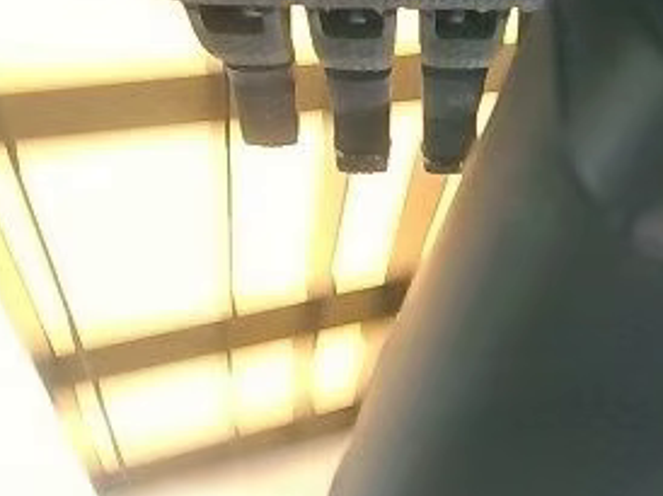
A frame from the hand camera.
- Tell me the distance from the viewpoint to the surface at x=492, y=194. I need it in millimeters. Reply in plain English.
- In camera coordinates, the surface at x=492, y=194 has a depth of 61 mm.
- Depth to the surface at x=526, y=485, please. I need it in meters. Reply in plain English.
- The camera is separated from the surface at x=526, y=485 by 0.070 m.
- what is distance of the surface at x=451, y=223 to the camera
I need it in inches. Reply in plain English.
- From the viewpoint of this photo, the surface at x=451, y=223 is 2.7 in away.
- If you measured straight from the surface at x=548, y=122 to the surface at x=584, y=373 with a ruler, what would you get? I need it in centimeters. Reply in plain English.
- The distance of the surface at x=548, y=122 from the surface at x=584, y=373 is about 2.2 cm.
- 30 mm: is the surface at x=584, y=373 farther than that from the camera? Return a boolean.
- True
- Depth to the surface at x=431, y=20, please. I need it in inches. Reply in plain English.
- The camera sees the surface at x=431, y=20 at a depth of 4.8 in.
